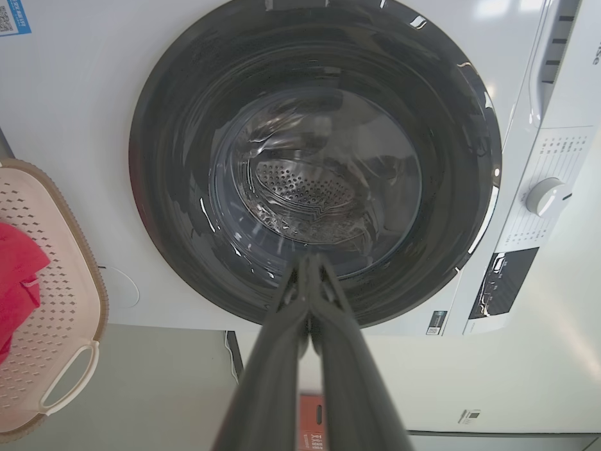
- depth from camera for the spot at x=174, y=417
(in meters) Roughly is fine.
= 1.04
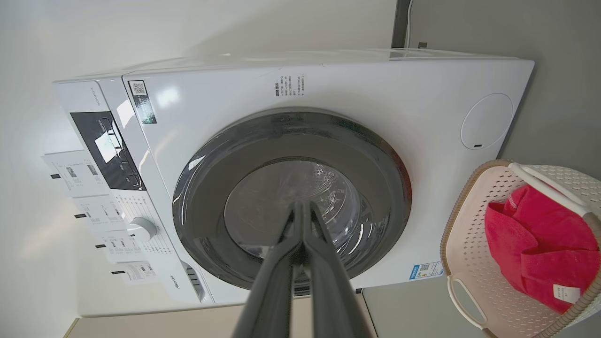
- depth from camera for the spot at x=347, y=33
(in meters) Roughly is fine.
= 0.80
